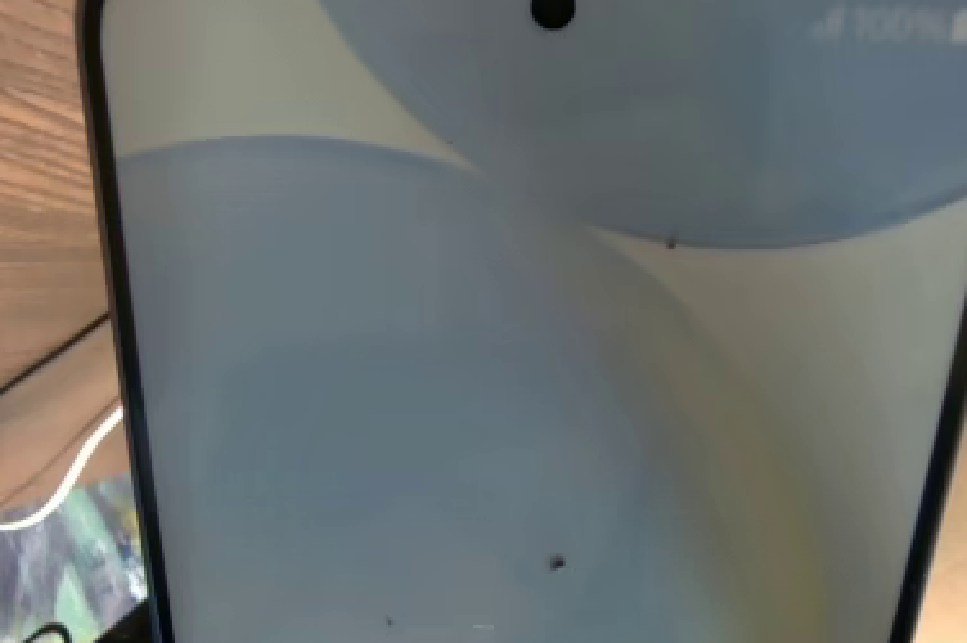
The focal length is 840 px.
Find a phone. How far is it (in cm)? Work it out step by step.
Pixel: (549, 492)
Edge pixels: (132, 439), (955, 439)
Apparent span = 955 − 132 = 823 px
True span ≈ 7.4 cm
Distance from the camera = focal length × true span / apparent span = 840 × 7.4 / 823 = 7.6 cm
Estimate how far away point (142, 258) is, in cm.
7.1
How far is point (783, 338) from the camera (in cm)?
7.1
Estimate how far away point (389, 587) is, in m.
0.08
